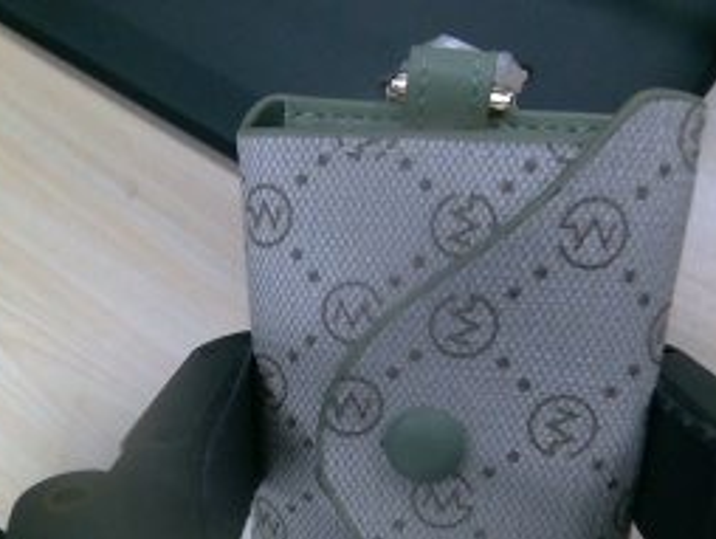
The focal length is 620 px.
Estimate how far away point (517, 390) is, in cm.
7.4
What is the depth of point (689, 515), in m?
0.073
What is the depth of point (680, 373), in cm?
8.1
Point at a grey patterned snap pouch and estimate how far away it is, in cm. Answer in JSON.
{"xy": [463, 229], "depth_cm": 7.0}
